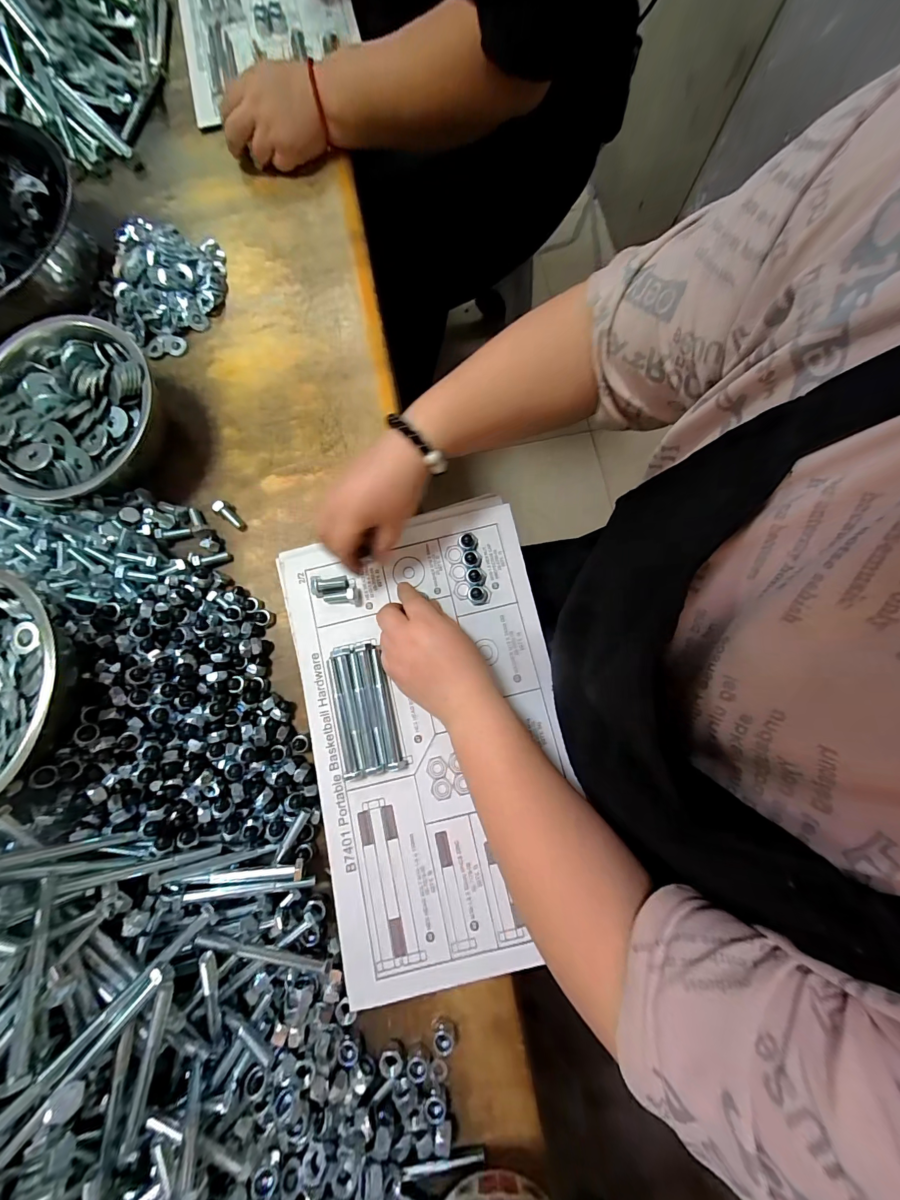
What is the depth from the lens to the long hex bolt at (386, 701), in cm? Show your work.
Edges: (372, 650), (398, 769)
Real span across the line of sight ≈ 10.8 cm
Span in the image = √((398 - 372)² + (769 - 650)²) = 122 px
Focal length ≈ 400 px
Depth = focal length · real span / span in the image = 400 · 10.8 / 122 = 35.4 cm
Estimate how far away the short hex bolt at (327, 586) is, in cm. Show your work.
Edges: (310, 587), (349, 586)
Real span across the line of sight ≈ 3.7 cm
Span in the image = √((349 - 310)² + (587 - 586)²) = 39 px
Depth = focal length · real span / span in the image = 400 · 3.7 / 39 = 37.9 cm
